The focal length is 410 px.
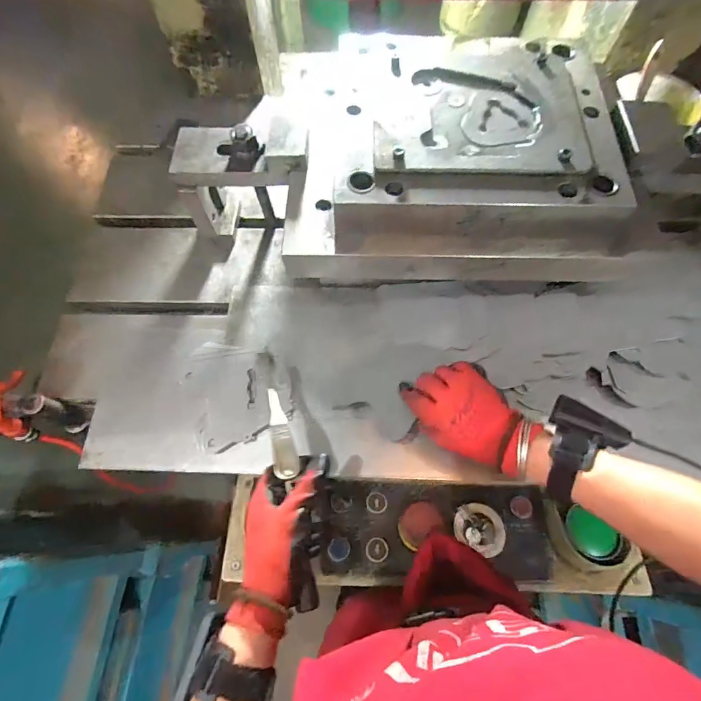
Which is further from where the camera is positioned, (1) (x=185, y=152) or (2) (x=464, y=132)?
(1) (x=185, y=152)

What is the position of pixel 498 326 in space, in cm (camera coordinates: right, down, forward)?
(19.5, -3.1, 53.7)

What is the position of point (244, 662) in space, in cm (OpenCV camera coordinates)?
(-8.1, 23.7, 30.9)

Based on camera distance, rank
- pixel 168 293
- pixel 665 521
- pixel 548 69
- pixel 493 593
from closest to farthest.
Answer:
pixel 665 521
pixel 493 593
pixel 548 69
pixel 168 293

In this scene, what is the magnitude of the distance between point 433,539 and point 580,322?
0.33 m

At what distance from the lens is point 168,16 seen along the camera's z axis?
0.63 m

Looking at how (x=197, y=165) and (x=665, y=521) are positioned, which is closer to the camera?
(x=665, y=521)

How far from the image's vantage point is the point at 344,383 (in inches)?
21.51

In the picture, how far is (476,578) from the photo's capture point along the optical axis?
0.44m

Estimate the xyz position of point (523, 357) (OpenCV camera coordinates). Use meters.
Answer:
(0.223, 0.009, 0.525)

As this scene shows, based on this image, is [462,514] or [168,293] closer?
[462,514]

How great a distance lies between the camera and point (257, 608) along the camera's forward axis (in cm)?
32.9

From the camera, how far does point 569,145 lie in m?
0.45

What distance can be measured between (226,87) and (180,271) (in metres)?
0.39

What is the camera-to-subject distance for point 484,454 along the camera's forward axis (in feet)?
1.32

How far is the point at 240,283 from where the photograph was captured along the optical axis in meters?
0.62

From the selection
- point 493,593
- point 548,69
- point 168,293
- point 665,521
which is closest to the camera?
point 665,521

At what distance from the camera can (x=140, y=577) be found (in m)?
0.85

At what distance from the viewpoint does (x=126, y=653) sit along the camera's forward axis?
80.9 centimetres

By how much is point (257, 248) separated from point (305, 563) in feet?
1.50

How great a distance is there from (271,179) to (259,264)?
0.15 meters

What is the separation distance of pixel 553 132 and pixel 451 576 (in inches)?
19.80

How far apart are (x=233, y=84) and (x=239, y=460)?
672 mm
